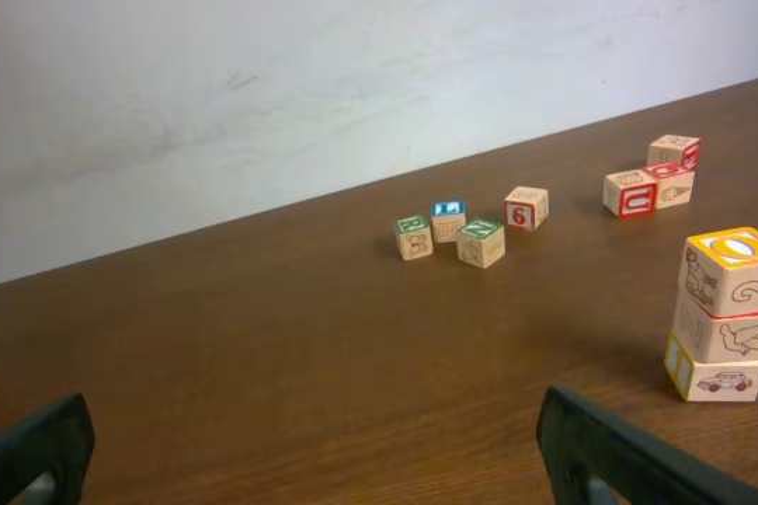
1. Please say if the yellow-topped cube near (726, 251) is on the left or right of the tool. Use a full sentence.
With respect to the fingers, the yellow-topped cube near (726, 251) is located on the right.
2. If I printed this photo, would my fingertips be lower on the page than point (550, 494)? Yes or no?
No.
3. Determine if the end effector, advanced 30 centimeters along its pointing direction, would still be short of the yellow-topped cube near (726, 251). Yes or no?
No
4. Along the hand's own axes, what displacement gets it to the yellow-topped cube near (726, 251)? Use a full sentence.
In the end effector's own frame, reaching the yellow-topped cube near (726, 251) takes a move of 19.9 centimeters to the right, 2.4 centimeters down and 12.7 centimeters forward.
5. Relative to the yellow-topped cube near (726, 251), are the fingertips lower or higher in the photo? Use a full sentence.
In the photo, the fingertips appear lower than the yellow-topped cube near (726, 251).
